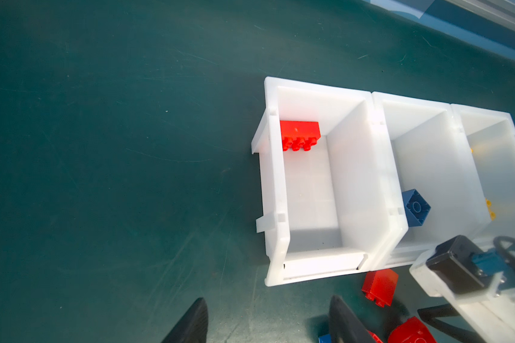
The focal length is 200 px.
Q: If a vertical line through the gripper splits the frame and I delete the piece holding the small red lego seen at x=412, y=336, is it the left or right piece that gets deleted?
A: right
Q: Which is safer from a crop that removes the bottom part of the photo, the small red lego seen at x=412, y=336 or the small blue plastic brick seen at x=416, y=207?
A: the small blue plastic brick
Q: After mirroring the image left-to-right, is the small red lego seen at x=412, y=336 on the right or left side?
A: left
